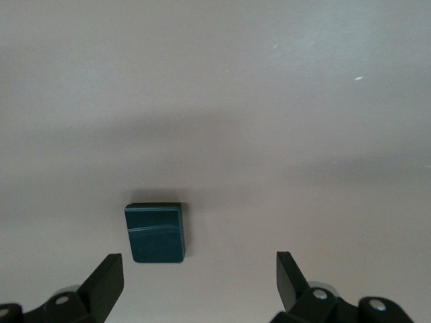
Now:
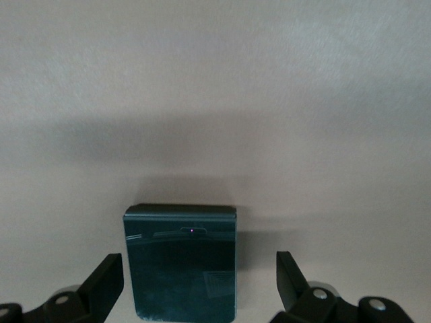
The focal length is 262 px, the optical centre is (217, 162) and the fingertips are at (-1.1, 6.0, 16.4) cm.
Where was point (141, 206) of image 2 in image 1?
[136, 204]
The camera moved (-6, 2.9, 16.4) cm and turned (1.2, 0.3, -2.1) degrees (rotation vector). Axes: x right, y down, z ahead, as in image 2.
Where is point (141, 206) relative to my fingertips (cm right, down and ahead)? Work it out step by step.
In image 1: (136, 204)
Lens distortion: small
With the camera's turn undone = (136, 204) rotated by (-1.2, -0.3, 2.1) degrees = (133, 207)
Parallax in x = 133 - 141 = -8 px, too small to triangulate
Depth ~ 16.8 cm
Right of the camera = (x - centre x) * depth / focal length = (141 - 217) * 16.8 / 262 = -4.9 cm
Down from the camera = (y - centre y) * depth / focal length = (206 - 162) * 16.8 / 262 = 2.8 cm
Offset = (right, down, depth) - fingertips = (-4.9, 2.8, 16.8) - (-1.1, 6.0, 16.4) = (-3.8, -3.2, 0.4) cm
Would closing now pinch that exact spot? no
